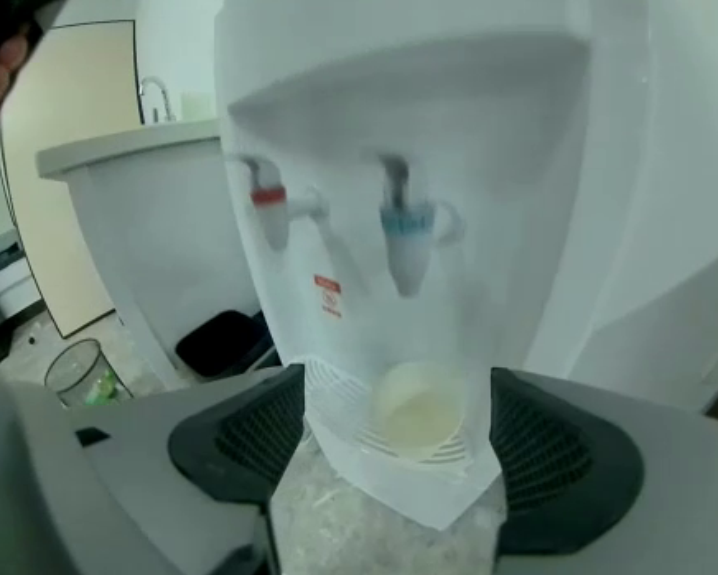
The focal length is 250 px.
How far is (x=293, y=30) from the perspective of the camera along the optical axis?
10.6 cm

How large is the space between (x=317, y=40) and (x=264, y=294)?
0.242 metres

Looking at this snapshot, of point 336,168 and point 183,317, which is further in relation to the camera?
point 183,317

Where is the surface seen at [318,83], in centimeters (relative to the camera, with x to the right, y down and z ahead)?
(-2.9, -12.5, 12.4)

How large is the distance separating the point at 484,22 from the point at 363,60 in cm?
6.6

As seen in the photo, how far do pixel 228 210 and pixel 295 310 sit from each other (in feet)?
1.780

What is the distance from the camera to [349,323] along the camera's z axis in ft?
0.818

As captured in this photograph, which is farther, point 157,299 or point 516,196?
point 157,299

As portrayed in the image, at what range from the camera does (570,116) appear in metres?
0.069

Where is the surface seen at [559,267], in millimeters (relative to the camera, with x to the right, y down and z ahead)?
(103, -7, 105)

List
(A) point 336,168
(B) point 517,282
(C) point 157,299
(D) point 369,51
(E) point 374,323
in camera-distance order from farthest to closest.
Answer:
(C) point 157,299, (E) point 374,323, (A) point 336,168, (B) point 517,282, (D) point 369,51

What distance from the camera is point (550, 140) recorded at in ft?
0.267

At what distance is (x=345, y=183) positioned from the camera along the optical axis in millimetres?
169

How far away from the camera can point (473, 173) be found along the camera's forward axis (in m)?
0.114

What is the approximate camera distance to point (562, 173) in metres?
0.085

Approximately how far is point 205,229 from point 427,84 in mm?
702

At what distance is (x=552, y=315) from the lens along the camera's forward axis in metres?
0.119
